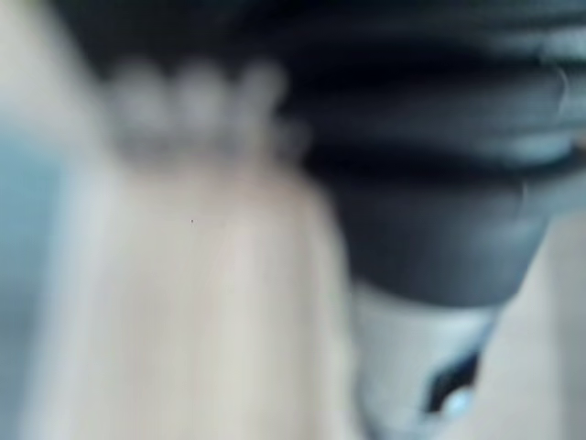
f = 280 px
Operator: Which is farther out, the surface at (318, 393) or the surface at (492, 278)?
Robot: the surface at (318, 393)
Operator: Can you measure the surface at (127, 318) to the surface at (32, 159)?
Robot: 3.1 inches
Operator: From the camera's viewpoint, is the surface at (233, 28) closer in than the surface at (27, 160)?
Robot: yes
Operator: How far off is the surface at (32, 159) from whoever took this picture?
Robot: 4.6 inches
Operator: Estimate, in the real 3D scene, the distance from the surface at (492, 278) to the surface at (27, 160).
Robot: 6.9 inches
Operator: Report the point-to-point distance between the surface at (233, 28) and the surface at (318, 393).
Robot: 5.2 inches
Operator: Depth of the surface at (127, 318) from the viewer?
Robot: 5.2 inches
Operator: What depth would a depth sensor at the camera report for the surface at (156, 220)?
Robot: 4.9 inches
